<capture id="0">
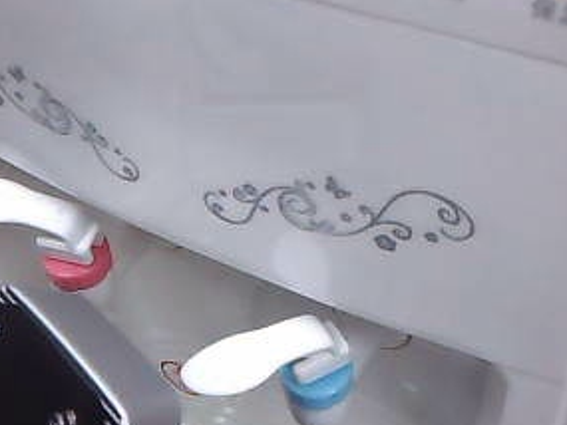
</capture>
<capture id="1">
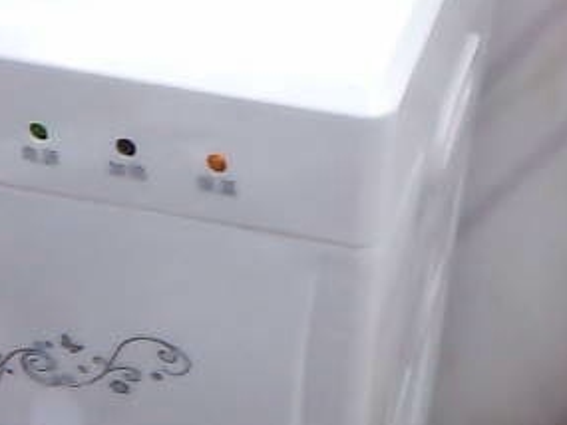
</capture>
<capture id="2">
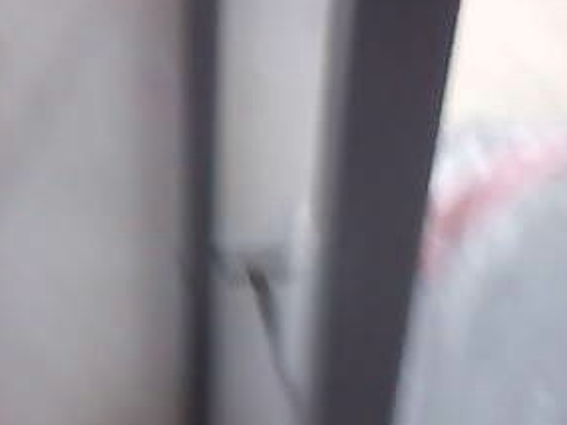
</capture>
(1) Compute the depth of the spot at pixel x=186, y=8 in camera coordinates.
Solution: 19.5 inches
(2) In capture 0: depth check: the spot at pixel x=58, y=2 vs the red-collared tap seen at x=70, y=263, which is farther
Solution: The red-collared tap seen at x=70, y=263
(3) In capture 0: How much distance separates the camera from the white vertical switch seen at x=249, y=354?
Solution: 11.0 inches
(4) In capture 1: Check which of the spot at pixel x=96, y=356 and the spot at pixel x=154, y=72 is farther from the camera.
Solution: The spot at pixel x=96, y=356
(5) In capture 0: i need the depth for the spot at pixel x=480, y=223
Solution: 8.6 inches
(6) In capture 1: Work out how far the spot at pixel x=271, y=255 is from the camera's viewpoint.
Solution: 9.3 inches
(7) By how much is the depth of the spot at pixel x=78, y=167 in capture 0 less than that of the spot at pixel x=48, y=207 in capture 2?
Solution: 10.1 inches
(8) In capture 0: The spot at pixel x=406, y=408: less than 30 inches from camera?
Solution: Yes
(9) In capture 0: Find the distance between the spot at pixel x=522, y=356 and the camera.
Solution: 9.6 inches
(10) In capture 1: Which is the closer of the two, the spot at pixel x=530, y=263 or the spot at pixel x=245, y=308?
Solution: The spot at pixel x=245, y=308
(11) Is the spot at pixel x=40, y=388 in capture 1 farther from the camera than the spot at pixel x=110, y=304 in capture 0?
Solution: No
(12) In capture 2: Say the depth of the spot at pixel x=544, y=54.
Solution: 88.1 inches
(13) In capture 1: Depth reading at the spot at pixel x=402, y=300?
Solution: 12.1 inches
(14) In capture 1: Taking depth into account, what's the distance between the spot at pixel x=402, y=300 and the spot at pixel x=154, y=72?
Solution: 5.2 inches
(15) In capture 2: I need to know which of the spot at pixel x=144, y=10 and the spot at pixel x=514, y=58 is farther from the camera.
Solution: The spot at pixel x=514, y=58
